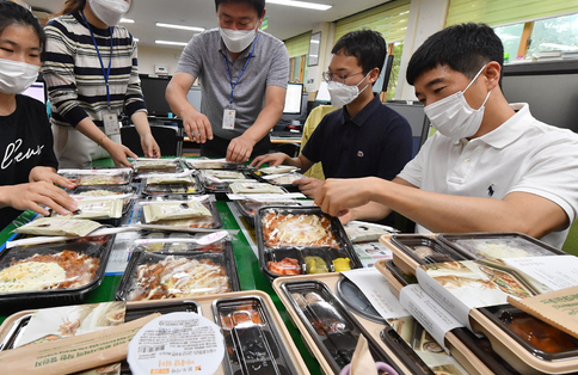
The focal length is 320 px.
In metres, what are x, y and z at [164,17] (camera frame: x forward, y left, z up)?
(8.93, 3.70, 4.99)

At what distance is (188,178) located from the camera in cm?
143

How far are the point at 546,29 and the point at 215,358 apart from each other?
591 centimetres

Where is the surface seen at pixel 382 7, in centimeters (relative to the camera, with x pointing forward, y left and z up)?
(710, -198, 391)

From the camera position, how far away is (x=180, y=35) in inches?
452

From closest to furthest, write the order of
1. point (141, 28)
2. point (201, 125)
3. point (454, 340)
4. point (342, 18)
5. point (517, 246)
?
1. point (454, 340)
2. point (517, 246)
3. point (201, 125)
4. point (342, 18)
5. point (141, 28)

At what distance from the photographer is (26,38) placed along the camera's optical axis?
1.16 m

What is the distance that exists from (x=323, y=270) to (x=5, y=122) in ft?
4.66

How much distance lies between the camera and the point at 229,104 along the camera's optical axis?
2116 mm

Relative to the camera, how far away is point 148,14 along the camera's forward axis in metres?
8.67

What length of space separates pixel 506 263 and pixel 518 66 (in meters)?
3.08

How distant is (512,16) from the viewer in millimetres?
4836

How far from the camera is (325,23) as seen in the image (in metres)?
8.86

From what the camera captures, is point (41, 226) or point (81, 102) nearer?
point (41, 226)

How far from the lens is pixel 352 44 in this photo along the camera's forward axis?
1.89 metres

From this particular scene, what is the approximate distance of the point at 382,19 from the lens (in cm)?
717

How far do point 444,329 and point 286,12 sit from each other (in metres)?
8.72

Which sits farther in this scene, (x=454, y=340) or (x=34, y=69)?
(x=34, y=69)

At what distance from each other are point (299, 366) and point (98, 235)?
67 centimetres

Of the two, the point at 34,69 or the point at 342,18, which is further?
the point at 342,18

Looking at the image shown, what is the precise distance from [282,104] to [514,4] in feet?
15.4

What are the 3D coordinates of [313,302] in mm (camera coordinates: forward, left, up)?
(678, -47, -242)

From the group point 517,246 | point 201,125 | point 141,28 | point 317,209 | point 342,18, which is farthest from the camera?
point 141,28
